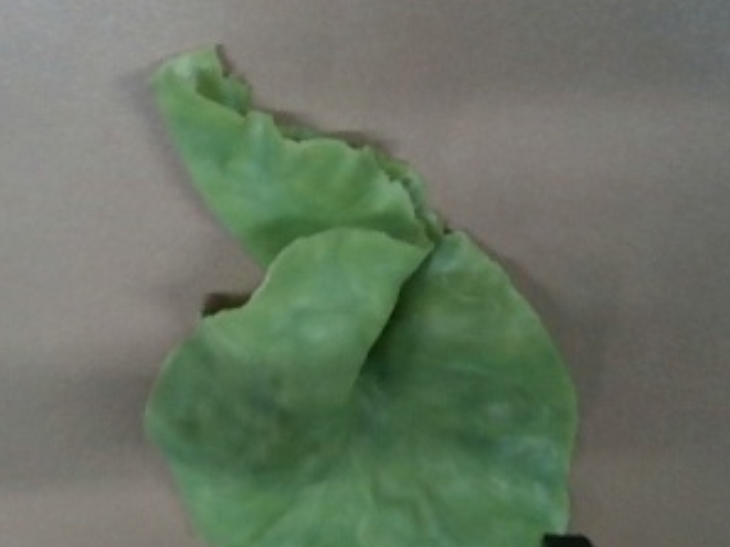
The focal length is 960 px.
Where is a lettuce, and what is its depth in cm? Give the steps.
Pixel: (363, 429)
Edges: (195, 331), (547, 339)
Size in pixels = √((547 - 195)² + (339 - 331)²) = 352 px
Real size ≈ 8.0 cm
Depth = focal length × real size / size in pixels = 960 × 8.0 / 352 = 21.8 cm
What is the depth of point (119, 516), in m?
0.243
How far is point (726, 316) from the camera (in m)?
0.228
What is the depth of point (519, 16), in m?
0.210
